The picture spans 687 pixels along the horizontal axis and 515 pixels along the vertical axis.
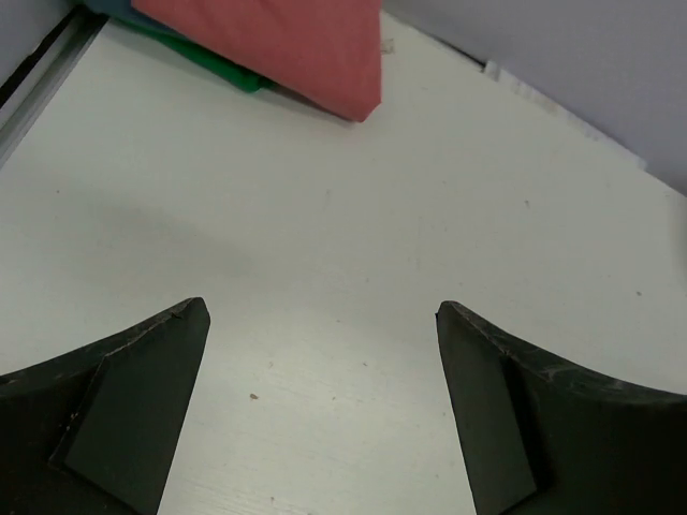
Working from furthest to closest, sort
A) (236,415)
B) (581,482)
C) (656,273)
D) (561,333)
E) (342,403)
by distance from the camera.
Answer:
1. (656,273)
2. (561,333)
3. (342,403)
4. (236,415)
5. (581,482)

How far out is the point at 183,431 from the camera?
324 mm

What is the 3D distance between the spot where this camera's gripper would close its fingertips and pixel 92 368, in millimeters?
78

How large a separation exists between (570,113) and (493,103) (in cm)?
17.1

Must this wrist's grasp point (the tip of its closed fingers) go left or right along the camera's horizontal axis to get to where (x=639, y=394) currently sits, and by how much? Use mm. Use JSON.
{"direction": "right", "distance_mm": 54}

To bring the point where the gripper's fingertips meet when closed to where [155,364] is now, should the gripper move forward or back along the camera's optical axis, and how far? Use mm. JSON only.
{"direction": "back", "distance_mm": 39}

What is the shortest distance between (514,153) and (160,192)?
0.44 metres

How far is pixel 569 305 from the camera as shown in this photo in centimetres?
51.1

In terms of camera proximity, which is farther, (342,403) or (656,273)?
(656,273)

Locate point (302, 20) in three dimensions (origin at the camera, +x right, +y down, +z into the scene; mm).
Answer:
(-32, -235, 408)

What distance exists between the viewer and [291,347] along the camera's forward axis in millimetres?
373

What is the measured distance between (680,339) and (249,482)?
0.59 meters

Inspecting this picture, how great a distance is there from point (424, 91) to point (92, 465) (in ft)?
1.75

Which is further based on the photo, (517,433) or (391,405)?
(391,405)

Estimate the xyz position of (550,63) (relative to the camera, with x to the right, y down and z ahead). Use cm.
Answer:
(30.3, -28.0, 58.9)

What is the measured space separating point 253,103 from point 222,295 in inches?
7.98

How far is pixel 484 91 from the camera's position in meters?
0.57

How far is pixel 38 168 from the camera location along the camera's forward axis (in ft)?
1.11

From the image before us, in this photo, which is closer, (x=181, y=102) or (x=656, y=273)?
(x=181, y=102)

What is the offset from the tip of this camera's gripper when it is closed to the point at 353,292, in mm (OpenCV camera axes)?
(23, 13, 261)

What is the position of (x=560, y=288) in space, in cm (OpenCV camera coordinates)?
(27.7, 3.2, 51.4)

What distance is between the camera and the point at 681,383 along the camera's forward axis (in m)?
0.54

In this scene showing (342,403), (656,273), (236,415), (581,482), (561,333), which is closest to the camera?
(581,482)

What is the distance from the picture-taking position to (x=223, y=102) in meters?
0.42

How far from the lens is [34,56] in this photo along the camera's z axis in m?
0.37

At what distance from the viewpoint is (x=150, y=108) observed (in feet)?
1.27

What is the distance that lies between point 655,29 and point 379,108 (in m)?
0.36
